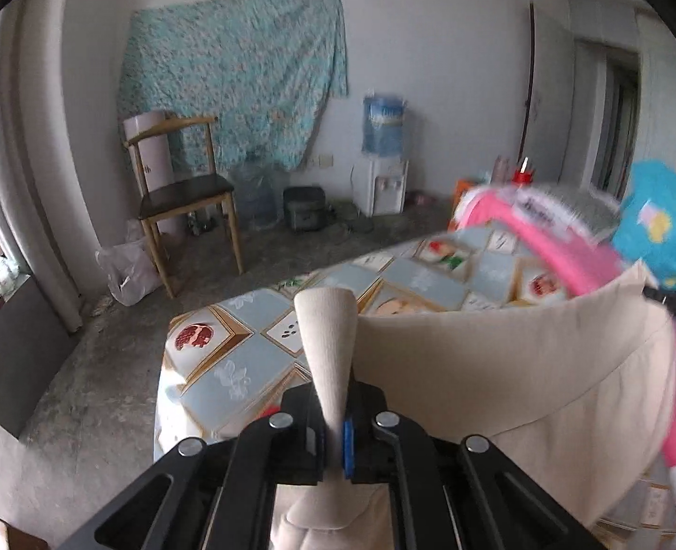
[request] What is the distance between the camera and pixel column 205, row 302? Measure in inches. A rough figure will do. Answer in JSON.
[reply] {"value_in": 44}
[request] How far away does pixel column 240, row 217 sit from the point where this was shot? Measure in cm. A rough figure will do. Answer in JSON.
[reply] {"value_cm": 159}
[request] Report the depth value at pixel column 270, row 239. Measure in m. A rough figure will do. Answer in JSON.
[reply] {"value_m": 1.55}
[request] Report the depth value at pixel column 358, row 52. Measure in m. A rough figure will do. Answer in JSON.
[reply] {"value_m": 1.35}
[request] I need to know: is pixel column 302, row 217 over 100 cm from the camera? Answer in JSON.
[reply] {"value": true}
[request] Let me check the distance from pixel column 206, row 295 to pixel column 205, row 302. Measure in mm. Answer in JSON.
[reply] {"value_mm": 52}
